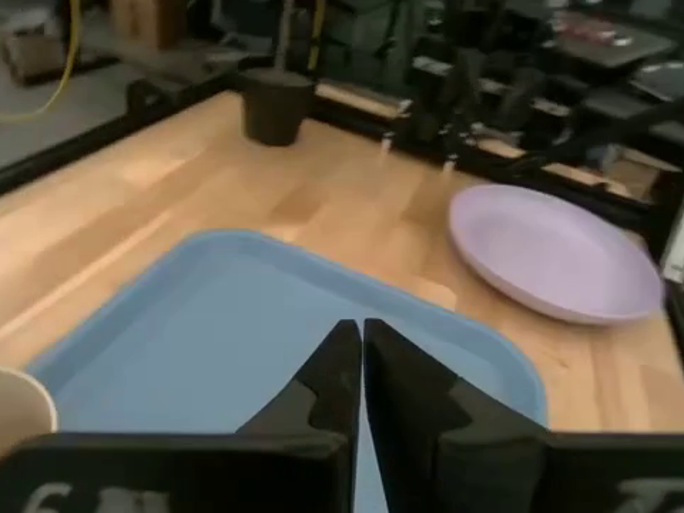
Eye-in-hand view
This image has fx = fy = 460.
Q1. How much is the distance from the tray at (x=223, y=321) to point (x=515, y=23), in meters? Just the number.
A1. 0.443

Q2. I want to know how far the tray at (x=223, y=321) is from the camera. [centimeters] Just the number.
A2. 38.9

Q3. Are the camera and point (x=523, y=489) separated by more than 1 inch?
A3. yep

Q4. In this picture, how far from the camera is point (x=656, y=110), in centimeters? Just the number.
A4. 66.5

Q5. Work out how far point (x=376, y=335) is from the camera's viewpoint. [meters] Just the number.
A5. 0.093

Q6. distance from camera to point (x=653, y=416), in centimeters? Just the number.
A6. 43.8

